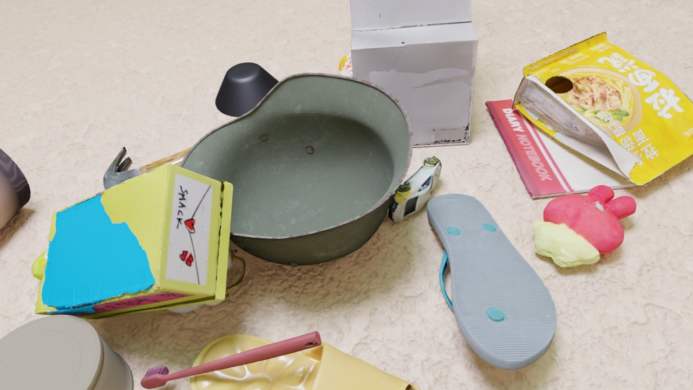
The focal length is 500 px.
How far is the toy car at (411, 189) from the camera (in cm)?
64.1
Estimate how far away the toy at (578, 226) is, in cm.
57.8
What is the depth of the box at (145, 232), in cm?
50.6
